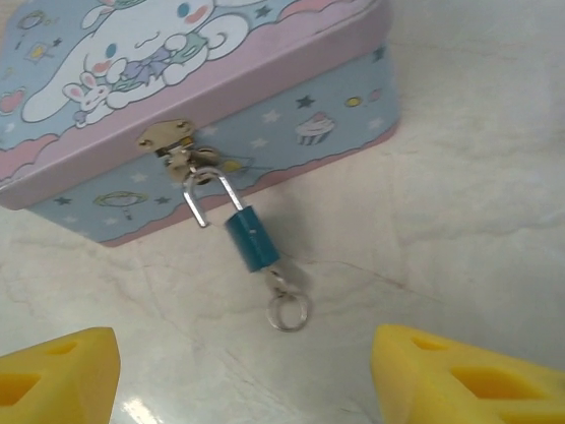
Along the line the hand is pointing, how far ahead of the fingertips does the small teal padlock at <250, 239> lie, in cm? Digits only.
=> 7.0
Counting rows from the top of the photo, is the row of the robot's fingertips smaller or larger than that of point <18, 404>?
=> Smaller.
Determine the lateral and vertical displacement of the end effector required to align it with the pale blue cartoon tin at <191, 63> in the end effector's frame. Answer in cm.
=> left: 1.8 and up: 5.3
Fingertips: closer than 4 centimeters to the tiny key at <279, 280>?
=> No.
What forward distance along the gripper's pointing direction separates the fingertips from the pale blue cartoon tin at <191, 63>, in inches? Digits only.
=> 3.0
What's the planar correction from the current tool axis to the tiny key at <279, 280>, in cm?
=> right: 1.6 and down: 3.5
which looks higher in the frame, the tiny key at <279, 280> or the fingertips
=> The tiny key at <279, 280>.
